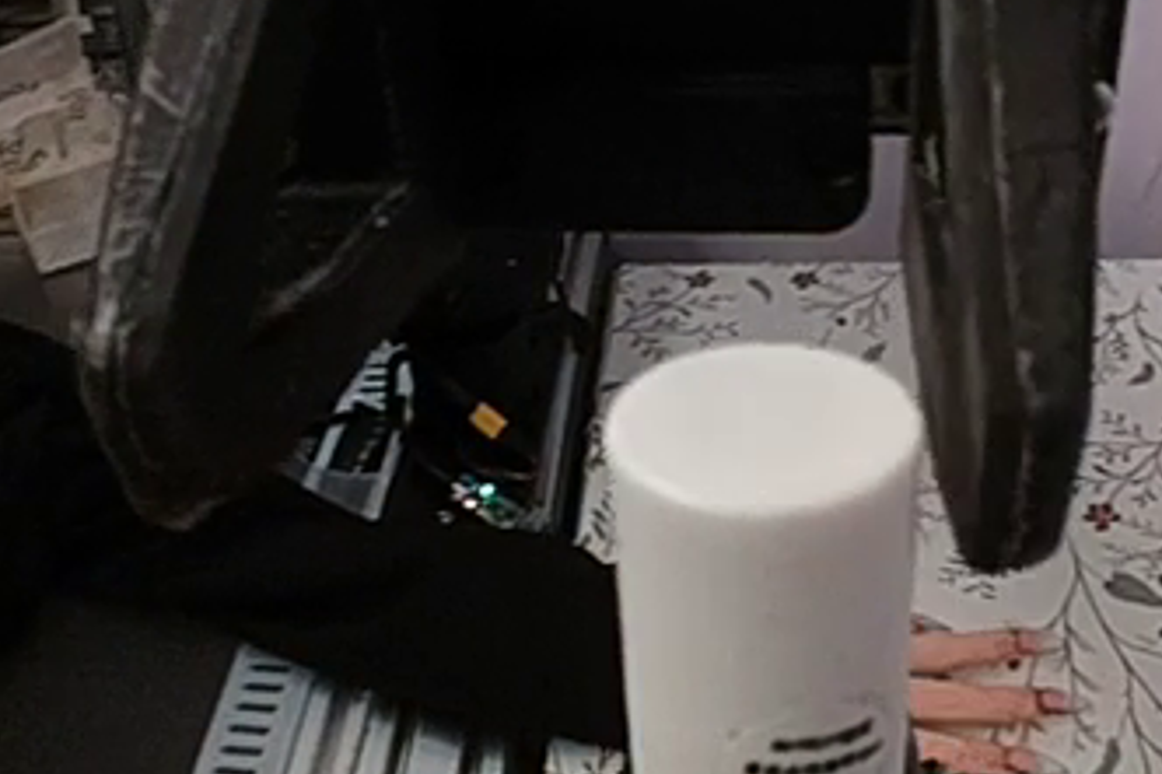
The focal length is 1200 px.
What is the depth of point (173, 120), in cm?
7.2
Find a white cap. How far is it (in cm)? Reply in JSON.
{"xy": [761, 460], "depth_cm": 5.2}
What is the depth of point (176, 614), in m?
0.474
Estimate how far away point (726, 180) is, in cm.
13.7
